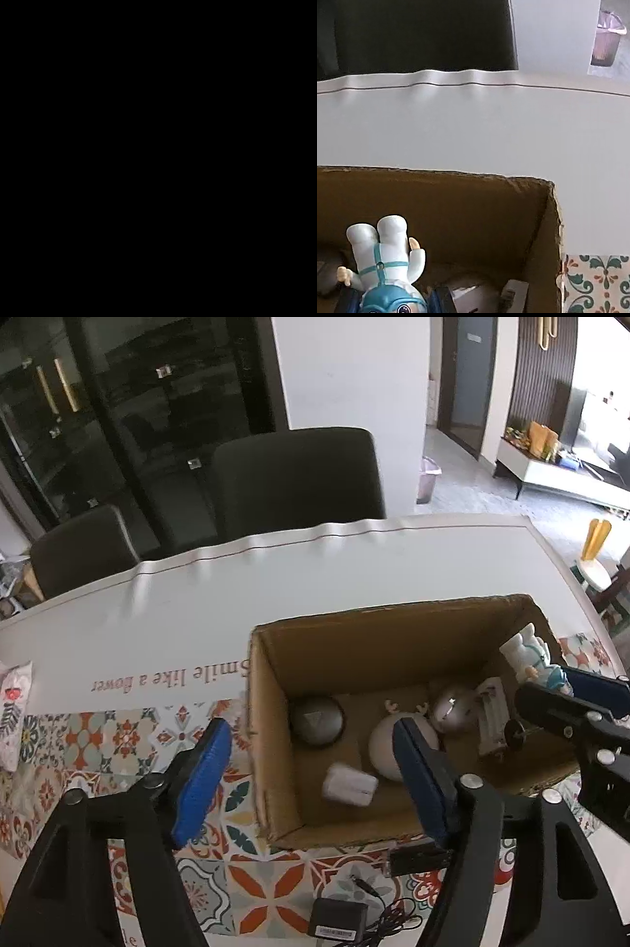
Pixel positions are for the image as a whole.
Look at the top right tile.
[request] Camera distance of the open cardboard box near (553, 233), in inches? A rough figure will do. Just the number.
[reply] 7
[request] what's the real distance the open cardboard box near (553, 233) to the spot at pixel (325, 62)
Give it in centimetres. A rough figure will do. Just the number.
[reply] 170
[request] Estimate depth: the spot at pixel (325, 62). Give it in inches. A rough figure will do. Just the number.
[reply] 62
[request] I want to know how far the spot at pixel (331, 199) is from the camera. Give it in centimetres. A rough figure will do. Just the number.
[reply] 23
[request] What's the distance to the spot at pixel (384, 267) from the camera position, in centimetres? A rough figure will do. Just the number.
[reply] 10
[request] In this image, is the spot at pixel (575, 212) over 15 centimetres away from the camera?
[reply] yes
